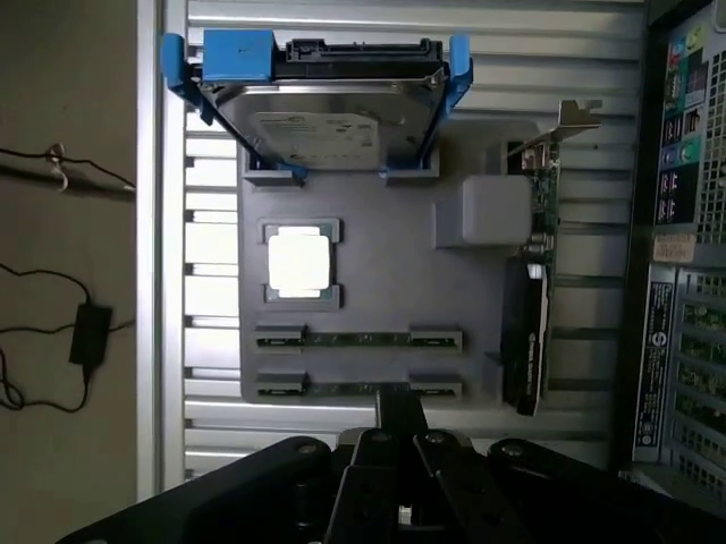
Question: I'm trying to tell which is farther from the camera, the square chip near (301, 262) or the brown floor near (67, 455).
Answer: The brown floor

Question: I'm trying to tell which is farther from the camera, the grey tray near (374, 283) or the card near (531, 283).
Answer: The grey tray

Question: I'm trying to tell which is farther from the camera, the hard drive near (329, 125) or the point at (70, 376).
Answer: The point at (70, 376)

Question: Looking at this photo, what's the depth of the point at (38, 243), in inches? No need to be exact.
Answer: 47 in

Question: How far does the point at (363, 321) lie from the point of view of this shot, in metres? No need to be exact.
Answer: 0.33 m

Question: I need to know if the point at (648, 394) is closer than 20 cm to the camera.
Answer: No

